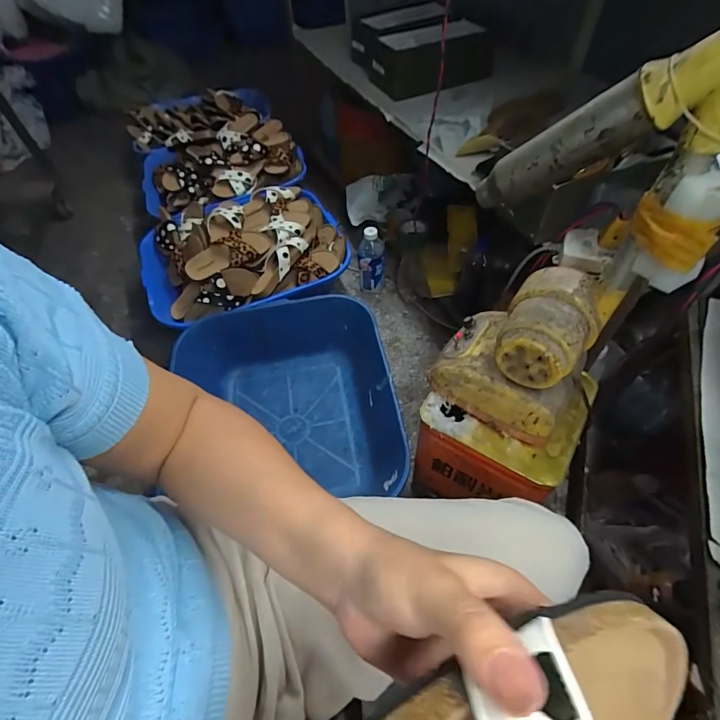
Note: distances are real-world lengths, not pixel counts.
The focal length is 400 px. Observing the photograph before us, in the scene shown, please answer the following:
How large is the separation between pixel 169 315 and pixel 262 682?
1.074m

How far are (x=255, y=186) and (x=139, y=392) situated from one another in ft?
4.461

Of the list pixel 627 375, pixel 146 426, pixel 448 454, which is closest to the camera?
pixel 146 426

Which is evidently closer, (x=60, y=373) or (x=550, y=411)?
(x=60, y=373)

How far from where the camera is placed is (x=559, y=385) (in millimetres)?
594

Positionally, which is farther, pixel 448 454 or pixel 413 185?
pixel 413 185

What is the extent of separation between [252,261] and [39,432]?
40.78 inches

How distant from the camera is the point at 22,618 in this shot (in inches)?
6.24

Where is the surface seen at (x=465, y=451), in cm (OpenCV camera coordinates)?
(17.2, 15.0, 65.5)

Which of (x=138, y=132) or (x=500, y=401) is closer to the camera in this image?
(x=500, y=401)

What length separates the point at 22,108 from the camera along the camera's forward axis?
6.612 ft

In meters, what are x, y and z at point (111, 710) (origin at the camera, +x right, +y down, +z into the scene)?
(-0.121, 0.171, 0.197)

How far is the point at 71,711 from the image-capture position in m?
0.170

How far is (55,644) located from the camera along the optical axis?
16.6cm

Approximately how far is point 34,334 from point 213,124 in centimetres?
184.6

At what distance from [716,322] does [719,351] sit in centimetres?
4.8

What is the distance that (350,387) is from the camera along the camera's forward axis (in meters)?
1.131

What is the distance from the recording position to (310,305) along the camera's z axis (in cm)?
110.7

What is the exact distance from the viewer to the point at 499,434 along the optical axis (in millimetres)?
646

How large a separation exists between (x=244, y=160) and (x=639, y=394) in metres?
1.502

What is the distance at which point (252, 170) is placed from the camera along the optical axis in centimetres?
150.8

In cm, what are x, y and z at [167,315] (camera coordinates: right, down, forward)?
(-56.9, -13.1, 118.8)

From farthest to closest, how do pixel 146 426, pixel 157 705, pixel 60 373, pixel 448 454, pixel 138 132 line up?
1. pixel 138 132
2. pixel 448 454
3. pixel 146 426
4. pixel 157 705
5. pixel 60 373
